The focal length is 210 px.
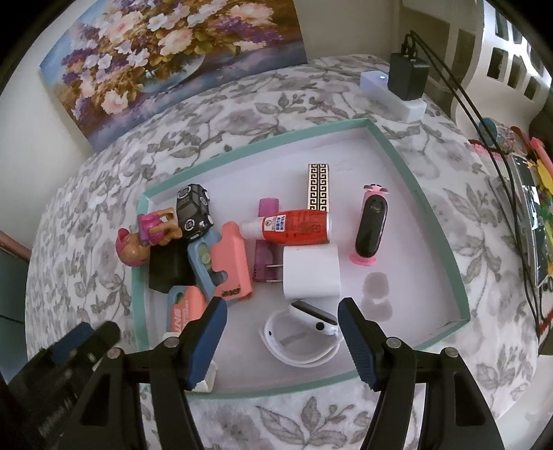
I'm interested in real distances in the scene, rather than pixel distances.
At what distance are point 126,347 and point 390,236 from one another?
31.8cm

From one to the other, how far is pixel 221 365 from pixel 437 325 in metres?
0.20

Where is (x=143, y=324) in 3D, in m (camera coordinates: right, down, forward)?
(-0.139, 0.081, 0.174)

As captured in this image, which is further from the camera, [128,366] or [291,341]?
[291,341]

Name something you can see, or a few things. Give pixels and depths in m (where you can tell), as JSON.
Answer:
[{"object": "white charger", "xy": [311, 273], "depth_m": 0.152}, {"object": "flower painting", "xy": [173, 59]}, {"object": "teal-rimmed white tray", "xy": [405, 231], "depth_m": 0.174}, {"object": "black adapter", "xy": [397, 90], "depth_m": 0.203}, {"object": "black toy car", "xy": [194, 211], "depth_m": 0.189}, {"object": "red bottle", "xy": [297, 227], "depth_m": 0.157}]

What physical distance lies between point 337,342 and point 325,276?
0.05 meters

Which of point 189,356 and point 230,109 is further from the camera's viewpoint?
point 230,109

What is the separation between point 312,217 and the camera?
15.5 centimetres

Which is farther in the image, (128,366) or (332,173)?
(332,173)

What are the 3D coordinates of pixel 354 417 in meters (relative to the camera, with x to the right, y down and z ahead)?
(0.063, 0.147, 0.128)

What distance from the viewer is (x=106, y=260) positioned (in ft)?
0.79

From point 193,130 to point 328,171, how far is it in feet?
0.80

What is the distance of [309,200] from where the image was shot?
0.19m

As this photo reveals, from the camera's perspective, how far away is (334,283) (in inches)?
5.76

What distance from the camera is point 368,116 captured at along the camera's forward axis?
0.24 metres

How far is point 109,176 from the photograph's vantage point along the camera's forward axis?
1.043 feet

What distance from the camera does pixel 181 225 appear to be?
18.5 centimetres

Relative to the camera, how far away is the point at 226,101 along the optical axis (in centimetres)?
30.7
